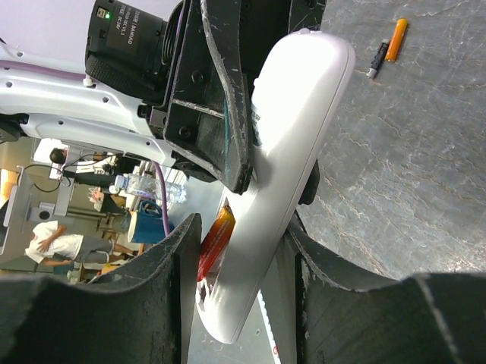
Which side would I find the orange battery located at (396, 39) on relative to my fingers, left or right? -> Right
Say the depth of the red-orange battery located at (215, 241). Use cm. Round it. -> Around 13cm
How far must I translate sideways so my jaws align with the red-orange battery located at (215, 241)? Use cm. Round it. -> Left: 1cm
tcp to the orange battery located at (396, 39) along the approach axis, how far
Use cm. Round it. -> Around 23cm
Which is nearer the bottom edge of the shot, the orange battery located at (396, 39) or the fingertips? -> The fingertips
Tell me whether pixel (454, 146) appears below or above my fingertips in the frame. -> Above
